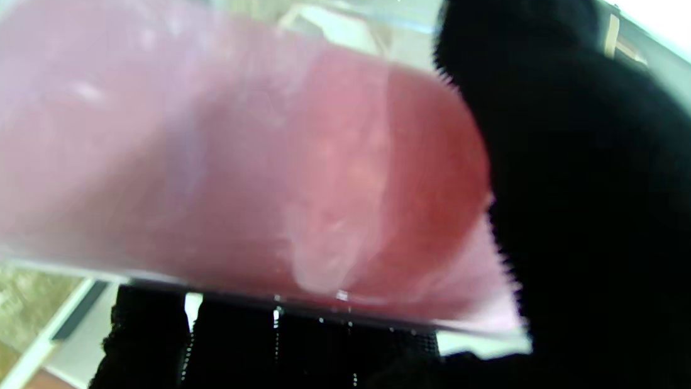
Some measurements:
The distance between the camera and point (43, 363) comes out to 14.1 inches.
Between point (0, 376) and point (63, 315), the one more in the foreground is point (0, 376).
From the lens, point (23, 277) is about 9.5 inches away.
